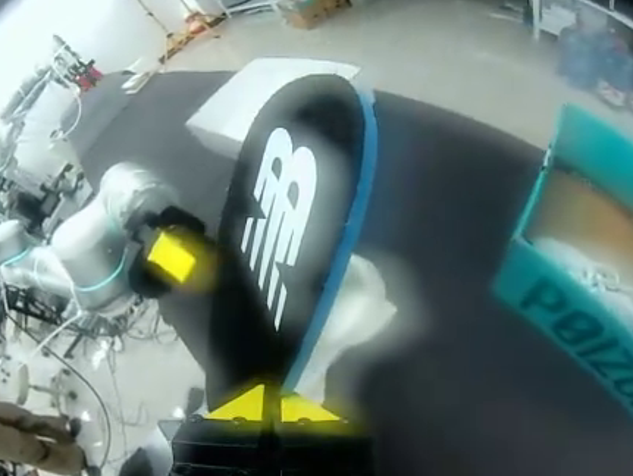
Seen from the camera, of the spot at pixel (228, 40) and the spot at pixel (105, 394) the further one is the spot at pixel (228, 40).
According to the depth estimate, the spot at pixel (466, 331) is 0.39 m from the camera.
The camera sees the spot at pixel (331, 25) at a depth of 2.63 m.
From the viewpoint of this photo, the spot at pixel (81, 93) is 2.83 m away.
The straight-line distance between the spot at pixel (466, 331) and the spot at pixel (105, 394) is 2.08 m.
